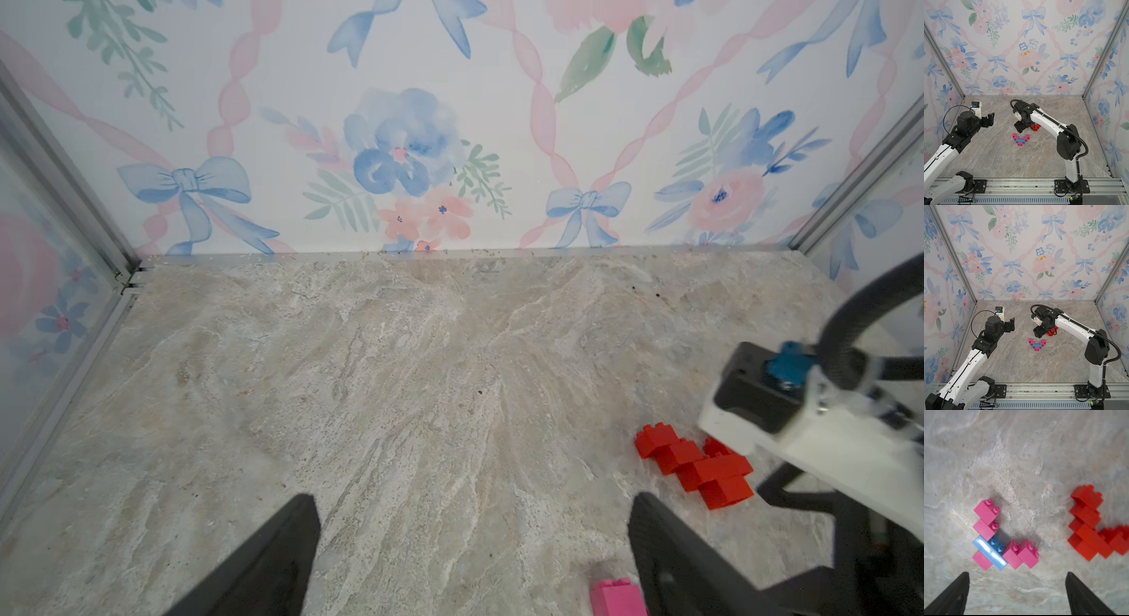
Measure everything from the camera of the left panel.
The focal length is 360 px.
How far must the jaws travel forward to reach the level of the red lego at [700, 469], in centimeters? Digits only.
18.6

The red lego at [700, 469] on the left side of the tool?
no

